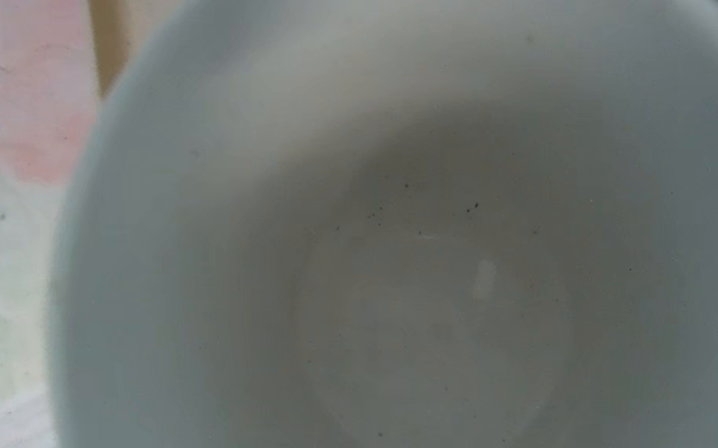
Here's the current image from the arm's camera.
Where along the depth axis is point (77, 40), counting from the camera?
(a) 3.5 inches (b) 13.7 inches (c) 27.0 inches (d) 7.0 inches
(d) 7.0 inches
I want to know how far point (77, 40) is from point (30, 374).
(a) 2.1 inches (b) 4.0 inches (c) 1.2 inches (d) 7.3 inches
(b) 4.0 inches
How much is the distance from point (147, 27) to point (33, 376)?
(a) 4.3 inches (b) 2.3 inches
(a) 4.3 inches
Quick one: depth of point (49, 432)?
(a) 6.2 inches (b) 13.1 inches
(a) 6.2 inches
Which object lies further away from the lens, point (456, 328) or point (1, 258)?
(a) point (1, 258) (b) point (456, 328)
(a) point (1, 258)
